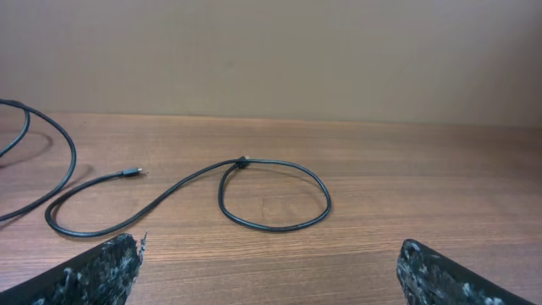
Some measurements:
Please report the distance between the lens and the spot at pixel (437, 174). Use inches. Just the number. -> 19.4
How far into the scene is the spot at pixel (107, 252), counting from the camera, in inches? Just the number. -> 3.1
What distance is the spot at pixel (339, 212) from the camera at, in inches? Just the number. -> 14.9
